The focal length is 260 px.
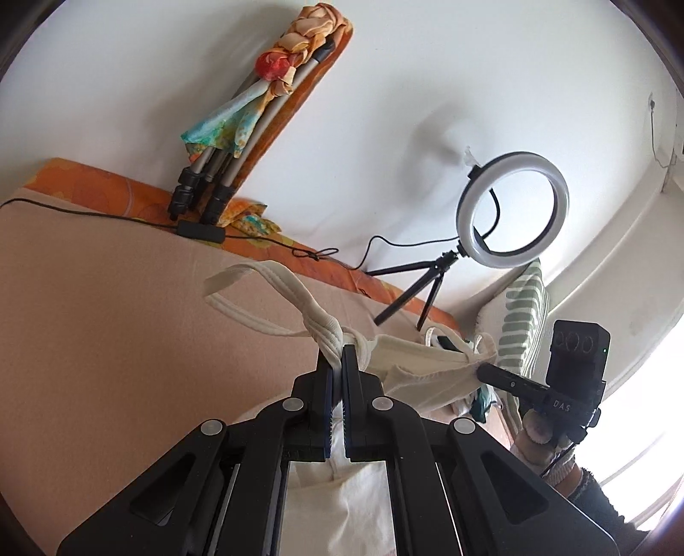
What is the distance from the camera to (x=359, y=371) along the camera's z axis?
10.0cm

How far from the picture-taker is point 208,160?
26.8cm

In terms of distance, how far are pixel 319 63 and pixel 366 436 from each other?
13.47 inches

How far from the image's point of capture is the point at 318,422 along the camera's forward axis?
0.237ft

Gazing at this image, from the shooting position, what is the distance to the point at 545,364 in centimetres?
110.3

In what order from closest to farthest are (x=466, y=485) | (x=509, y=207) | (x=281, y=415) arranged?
(x=466, y=485), (x=281, y=415), (x=509, y=207)

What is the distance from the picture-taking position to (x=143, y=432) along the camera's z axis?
0.136 meters

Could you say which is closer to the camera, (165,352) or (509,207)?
(165,352)

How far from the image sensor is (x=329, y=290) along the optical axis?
0.440 meters

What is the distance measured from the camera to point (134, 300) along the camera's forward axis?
198 mm

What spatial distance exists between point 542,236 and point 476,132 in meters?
0.251

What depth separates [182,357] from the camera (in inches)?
8.00

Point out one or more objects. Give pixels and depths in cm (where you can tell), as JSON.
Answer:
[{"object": "beige bed cover", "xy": [107, 325]}, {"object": "small black tripod", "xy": [430, 276], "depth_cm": 48.4}]

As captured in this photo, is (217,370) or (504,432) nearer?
(217,370)

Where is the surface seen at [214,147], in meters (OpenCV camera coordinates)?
(-0.144, -0.161, 0.256)

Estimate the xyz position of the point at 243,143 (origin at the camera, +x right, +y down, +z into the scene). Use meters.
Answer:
(-0.105, -0.159, 0.252)

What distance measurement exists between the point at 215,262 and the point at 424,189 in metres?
0.386

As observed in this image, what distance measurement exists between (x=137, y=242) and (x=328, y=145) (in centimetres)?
29.1
